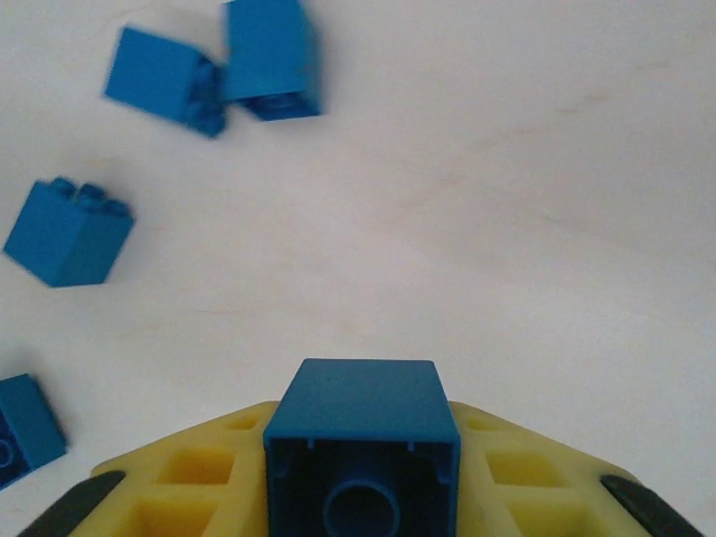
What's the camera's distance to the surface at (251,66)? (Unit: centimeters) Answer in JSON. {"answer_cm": 17.0}
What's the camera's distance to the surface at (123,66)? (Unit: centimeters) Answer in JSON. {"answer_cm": 18.2}
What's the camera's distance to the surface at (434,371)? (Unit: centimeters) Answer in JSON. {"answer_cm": 9.6}
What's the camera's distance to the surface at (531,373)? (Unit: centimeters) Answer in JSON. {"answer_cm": 18.0}
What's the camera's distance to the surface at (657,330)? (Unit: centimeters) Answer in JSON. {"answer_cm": 17.0}
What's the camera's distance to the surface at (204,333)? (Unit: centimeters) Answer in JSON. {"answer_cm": 21.2}
